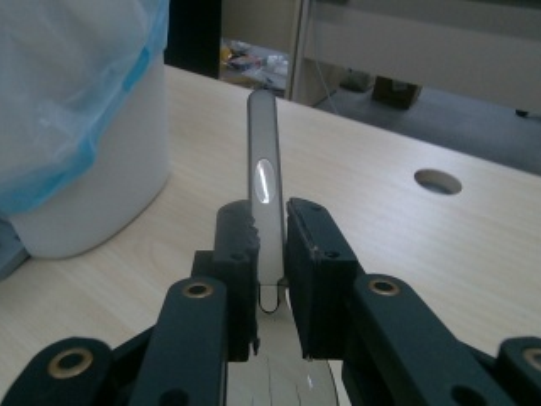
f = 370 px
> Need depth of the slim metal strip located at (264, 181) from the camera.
0.111 m
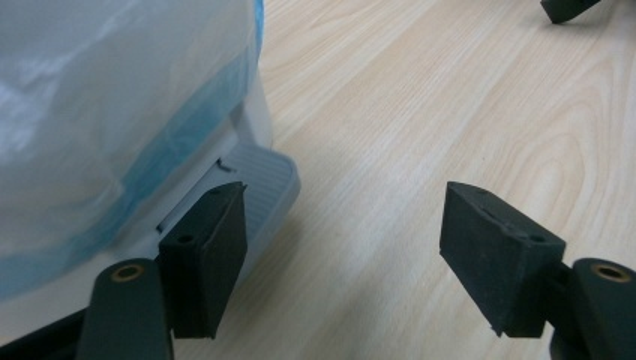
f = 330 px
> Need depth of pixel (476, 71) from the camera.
0.217 m
